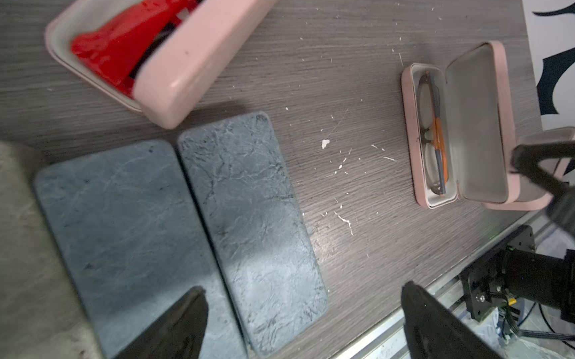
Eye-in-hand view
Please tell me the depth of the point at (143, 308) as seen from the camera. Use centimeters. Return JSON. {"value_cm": 13.2}
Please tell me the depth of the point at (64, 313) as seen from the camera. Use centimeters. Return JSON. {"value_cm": 11.9}
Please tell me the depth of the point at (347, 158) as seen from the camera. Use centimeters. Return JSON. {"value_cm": 23.4}
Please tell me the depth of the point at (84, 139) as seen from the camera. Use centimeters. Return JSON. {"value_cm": 15.3}
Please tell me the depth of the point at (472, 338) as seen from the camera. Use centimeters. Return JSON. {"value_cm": 6.3}
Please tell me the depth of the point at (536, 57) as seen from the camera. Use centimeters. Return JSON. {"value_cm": 45.2}
